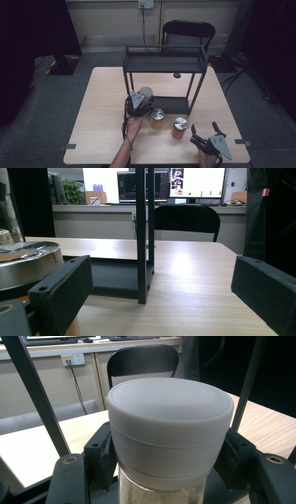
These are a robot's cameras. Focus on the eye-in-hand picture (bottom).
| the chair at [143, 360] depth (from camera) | 0.945 meters |
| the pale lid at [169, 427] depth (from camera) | 0.051 meters |
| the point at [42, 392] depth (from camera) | 0.154 meters |
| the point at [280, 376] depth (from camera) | 0.979 meters |
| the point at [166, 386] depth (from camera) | 0.079 meters |
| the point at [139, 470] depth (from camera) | 0.065 meters |
